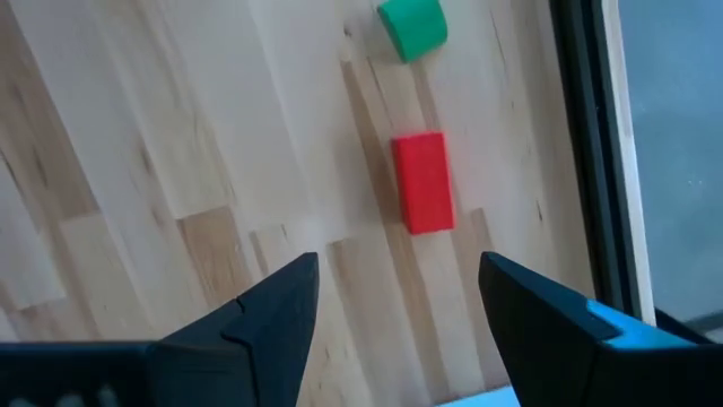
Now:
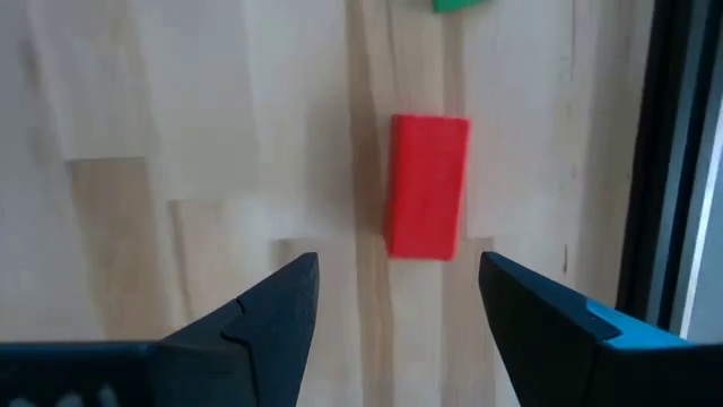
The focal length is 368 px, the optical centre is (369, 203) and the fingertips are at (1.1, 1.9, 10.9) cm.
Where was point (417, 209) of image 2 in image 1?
[422, 198]
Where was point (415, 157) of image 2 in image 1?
[413, 165]
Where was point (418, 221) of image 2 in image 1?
[425, 206]
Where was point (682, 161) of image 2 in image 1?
[600, 143]
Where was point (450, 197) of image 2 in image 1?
[442, 186]
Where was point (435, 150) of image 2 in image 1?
[424, 157]
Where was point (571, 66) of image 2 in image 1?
[505, 76]
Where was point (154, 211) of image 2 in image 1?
[240, 240]
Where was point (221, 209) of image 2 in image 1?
[287, 229]
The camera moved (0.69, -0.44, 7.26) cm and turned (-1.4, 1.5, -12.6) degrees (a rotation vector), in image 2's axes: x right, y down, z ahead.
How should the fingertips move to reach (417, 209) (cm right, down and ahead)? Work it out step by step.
Match in image 1: (422, 198)
Lens distortion: small
Corrected for the turn = (422, 198) rotated by (1.4, -1.5, 12.6) degrees = (413, 200)
Parallax in y = 200 - 209 = -9 px, too small to triangulate
Depth ≈ 15.3 cm
Right of the camera = (x - centre x) * depth / focal length = (417 - 369) * 15.3 / 368 = 2.0 cm
Down from the camera = (y - centre y) * depth / focal length = (209 - 203) * 15.3 / 368 = 0.2 cm
Offset = (right, down, depth) - fingertips = (2.0, 0.2, 15.3) - (1.1, 1.9, 10.9) = (0.9, -1.7, 4.4) cm
Is that point where the fingertips would close? no
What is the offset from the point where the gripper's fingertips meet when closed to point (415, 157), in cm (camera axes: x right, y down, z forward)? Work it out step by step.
Match in image 1: (413, 165)
Lens distortion: small
Corrected for the turn = (413, 165) rotated by (1.4, -1.5, 12.6) degrees = (412, 166)
Parallax in y = 166 - 157 = 9 px, too small to triangulate
Depth ≈ 14.8 cm
Right of the camera = (x - centre x) * depth / focal length = (415 - 369) * 14.8 / 368 = 1.9 cm
Down from the camera = (y - centre y) * depth / focal length = (157 - 203) * 14.8 / 368 = -1.9 cm
Offset = (right, down, depth) - fingertips = (1.9, -1.9, 14.8) - (1.1, 1.9, 10.9) = (0.8, -3.8, 3.9) cm
Is that point where the fingertips would close? no
